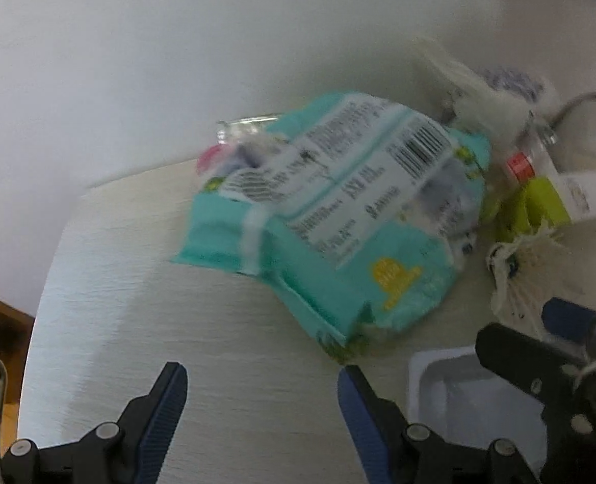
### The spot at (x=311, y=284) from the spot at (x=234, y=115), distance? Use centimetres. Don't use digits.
twenty-one centimetres

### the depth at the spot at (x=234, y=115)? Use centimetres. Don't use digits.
twenty-eight centimetres

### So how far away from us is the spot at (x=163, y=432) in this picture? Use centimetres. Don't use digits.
seven centimetres

